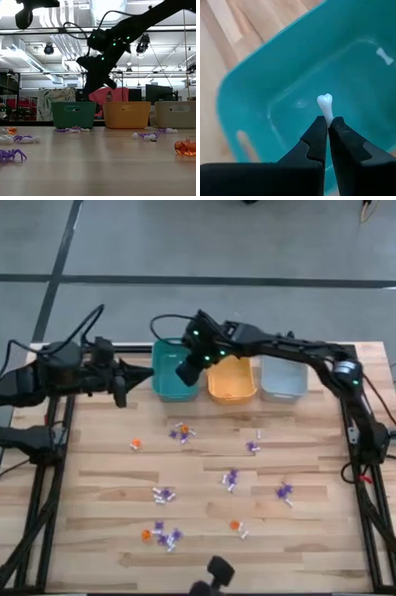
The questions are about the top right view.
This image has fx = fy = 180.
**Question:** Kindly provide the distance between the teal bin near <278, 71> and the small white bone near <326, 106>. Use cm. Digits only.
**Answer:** 11.7

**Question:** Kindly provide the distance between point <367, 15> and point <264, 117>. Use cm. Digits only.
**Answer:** 17.0

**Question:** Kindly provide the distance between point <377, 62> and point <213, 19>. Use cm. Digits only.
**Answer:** 28.1

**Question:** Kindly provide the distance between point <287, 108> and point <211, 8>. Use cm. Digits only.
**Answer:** 23.8

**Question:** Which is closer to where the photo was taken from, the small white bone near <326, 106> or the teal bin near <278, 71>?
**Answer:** small white bone

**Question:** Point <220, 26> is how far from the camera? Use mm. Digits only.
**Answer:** 306

